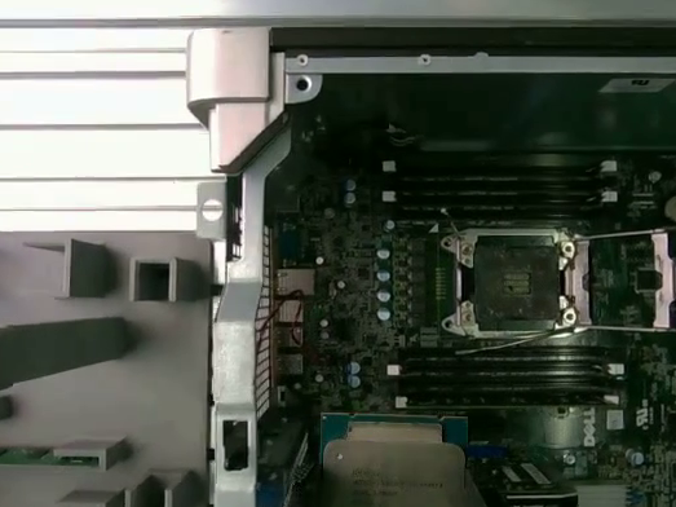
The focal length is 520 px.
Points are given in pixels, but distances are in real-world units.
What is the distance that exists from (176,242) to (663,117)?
0.324 metres

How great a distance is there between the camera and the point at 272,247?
1.071 feet

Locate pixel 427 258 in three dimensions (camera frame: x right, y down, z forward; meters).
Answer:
(0.062, 0.003, 0.352)

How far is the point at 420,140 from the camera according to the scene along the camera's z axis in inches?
13.20

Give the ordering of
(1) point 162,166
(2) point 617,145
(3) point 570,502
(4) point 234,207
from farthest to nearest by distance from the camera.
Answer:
(1) point 162,166 > (2) point 617,145 > (3) point 570,502 > (4) point 234,207

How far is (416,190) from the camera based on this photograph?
354 mm

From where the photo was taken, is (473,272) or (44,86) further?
(44,86)

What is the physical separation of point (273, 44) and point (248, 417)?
149 mm

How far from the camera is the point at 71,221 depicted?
0.388 meters

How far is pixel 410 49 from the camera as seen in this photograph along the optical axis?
8.28 inches

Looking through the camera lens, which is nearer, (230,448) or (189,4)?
(230,448)

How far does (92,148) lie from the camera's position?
0.392 metres

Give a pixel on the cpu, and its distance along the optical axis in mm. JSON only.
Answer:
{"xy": [389, 503], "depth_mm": 147}

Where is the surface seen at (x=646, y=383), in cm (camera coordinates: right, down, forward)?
(21.4, 9.0, 33.9)

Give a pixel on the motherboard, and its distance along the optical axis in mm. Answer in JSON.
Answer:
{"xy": [366, 265], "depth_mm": 353}

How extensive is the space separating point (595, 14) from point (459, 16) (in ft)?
0.334

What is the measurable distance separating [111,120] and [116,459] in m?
0.245

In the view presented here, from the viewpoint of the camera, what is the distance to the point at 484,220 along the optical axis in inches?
13.84

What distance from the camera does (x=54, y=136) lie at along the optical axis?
394mm
